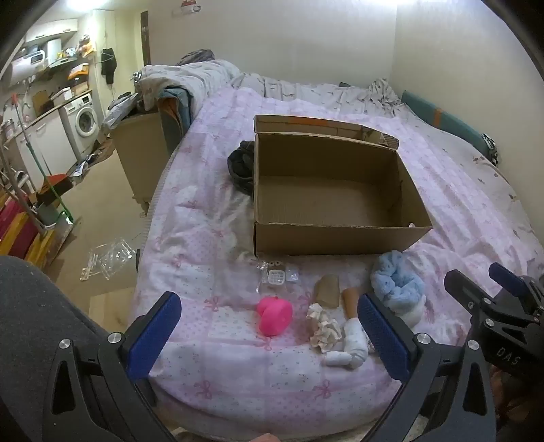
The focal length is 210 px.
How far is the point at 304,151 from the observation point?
1.180ft

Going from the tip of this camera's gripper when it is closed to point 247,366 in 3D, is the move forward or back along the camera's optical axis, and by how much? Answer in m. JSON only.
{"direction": "forward", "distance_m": 0.060}

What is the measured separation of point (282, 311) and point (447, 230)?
0.431 meters

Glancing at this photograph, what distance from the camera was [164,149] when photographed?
75.8 cm

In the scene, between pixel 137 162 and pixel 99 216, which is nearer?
pixel 137 162

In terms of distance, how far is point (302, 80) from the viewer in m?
1.405

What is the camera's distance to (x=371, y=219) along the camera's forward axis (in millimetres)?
375

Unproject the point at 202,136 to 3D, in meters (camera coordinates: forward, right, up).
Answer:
(0.505, -0.181, 0.255)

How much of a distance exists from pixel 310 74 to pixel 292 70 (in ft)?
0.508

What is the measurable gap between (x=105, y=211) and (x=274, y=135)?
135.5cm

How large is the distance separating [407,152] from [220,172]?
2.172 feet

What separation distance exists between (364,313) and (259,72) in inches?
71.67

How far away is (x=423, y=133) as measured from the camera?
86.3 centimetres

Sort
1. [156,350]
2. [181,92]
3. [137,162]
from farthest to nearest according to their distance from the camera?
[137,162]
[181,92]
[156,350]

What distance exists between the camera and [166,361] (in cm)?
18.0

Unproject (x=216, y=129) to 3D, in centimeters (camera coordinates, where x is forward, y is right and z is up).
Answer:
(55.0, -15.7, 29.9)

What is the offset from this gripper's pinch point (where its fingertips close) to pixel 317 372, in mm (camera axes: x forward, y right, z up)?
(58, 53, -120)

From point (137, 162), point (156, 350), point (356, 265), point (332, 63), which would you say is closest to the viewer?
point (156, 350)

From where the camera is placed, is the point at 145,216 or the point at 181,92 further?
the point at 145,216

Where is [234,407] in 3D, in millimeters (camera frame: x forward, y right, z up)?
(164, -38, -189)

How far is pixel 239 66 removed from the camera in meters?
1.284

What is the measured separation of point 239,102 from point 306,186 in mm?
557

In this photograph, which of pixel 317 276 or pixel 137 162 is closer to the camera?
pixel 317 276

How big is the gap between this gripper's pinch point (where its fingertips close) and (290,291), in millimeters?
156

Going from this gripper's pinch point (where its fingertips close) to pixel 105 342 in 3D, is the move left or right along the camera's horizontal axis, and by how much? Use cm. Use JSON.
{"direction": "left", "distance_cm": 6.5}

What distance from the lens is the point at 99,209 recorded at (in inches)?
43.59

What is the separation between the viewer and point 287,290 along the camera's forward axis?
0.910ft
